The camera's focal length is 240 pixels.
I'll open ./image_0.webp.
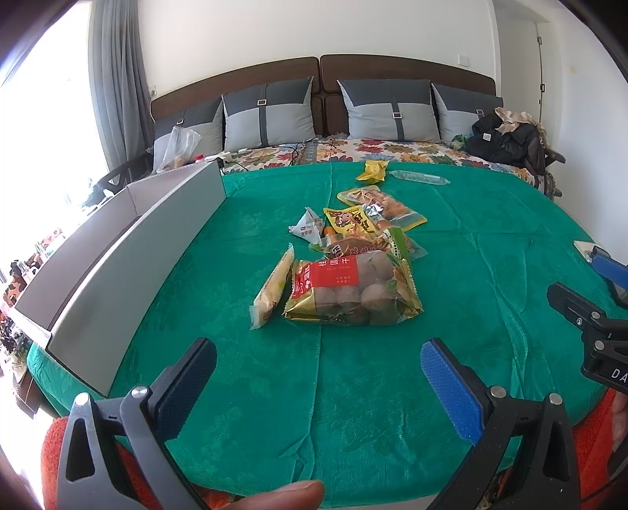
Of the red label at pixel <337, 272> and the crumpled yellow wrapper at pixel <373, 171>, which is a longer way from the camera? crumpled yellow wrapper
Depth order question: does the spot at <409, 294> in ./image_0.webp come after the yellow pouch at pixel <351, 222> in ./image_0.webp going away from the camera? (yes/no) no
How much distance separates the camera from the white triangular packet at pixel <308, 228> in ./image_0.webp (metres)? 0.336
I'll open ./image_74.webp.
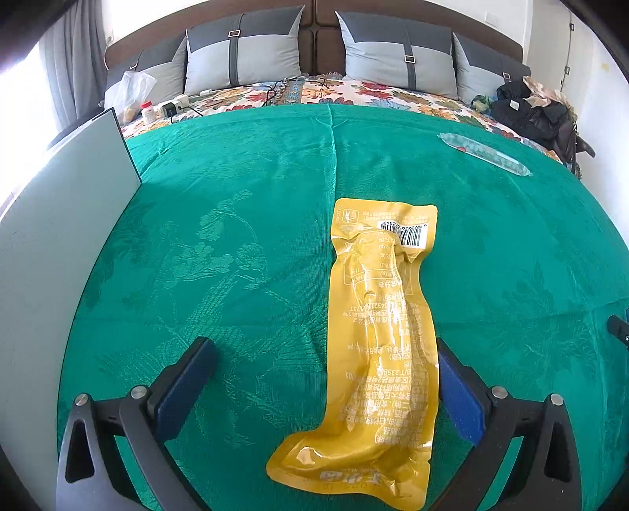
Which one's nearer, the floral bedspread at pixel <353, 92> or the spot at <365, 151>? spot at <365, 151>
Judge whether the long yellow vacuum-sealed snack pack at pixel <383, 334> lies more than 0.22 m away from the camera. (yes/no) no
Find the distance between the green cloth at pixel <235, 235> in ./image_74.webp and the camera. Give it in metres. 0.152
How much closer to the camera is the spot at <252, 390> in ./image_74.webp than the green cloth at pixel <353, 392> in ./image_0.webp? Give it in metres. 0.082
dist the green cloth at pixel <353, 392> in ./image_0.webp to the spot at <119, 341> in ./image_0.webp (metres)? 0.272
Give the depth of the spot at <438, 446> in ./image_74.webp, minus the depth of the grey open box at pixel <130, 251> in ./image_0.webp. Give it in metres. -0.165
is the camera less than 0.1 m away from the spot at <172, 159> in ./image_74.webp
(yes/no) no
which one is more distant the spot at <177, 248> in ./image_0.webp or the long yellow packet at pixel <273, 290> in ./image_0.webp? spot at <177, 248> in ./image_0.webp
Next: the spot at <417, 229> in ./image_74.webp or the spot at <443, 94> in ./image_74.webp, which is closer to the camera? spot at <417, 229> in ./image_74.webp
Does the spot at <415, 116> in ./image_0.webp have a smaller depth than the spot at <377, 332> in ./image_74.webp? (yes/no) no
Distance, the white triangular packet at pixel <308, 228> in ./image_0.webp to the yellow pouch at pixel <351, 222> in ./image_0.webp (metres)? 0.067
